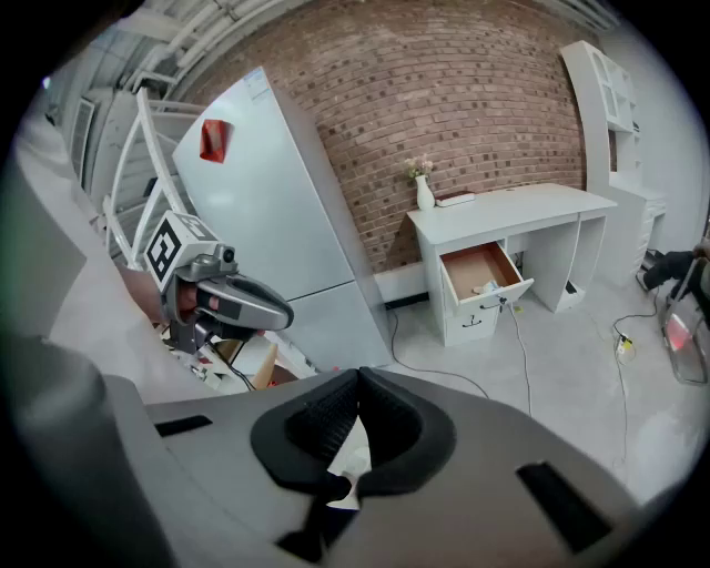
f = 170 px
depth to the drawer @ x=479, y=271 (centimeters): 72.1
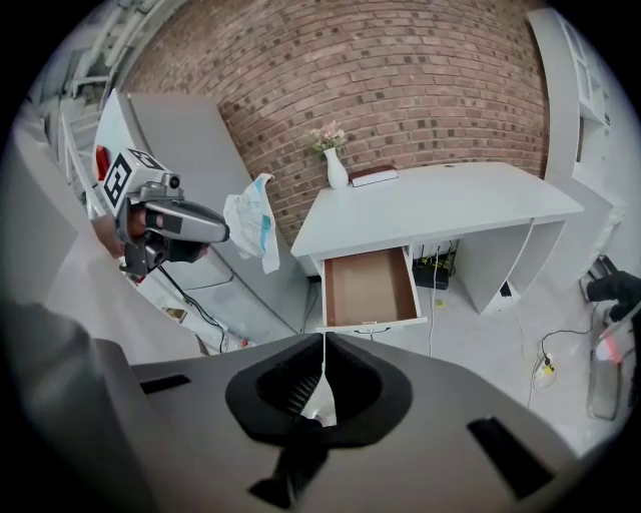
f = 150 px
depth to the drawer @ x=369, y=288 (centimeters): 58.5
